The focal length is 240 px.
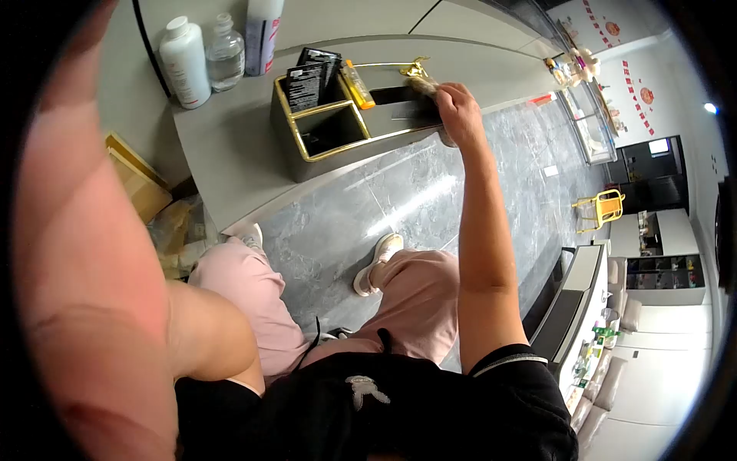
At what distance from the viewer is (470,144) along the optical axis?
0.966 feet

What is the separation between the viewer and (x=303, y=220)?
0.772 meters

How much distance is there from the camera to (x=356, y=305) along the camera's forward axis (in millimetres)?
831

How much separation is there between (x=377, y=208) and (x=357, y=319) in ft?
1.401

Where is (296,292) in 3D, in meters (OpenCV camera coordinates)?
(-0.262, 0.189, 0.736)

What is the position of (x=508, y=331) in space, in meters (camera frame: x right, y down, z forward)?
(0.162, 0.117, 0.239)

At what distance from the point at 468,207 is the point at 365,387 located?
0.924 feet

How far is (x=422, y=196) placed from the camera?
1001 mm

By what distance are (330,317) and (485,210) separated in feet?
2.106

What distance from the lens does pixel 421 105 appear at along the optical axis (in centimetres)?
38.1

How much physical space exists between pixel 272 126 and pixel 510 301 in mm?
464

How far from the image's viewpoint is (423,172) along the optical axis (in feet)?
3.309

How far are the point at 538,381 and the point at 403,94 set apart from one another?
0.494m

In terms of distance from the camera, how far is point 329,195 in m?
0.820

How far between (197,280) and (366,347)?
1.034 ft

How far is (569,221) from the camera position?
80.99 inches

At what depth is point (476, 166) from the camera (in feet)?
0.986

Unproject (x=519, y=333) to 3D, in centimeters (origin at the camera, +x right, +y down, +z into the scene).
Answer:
(17.8, 12.2, 23.5)
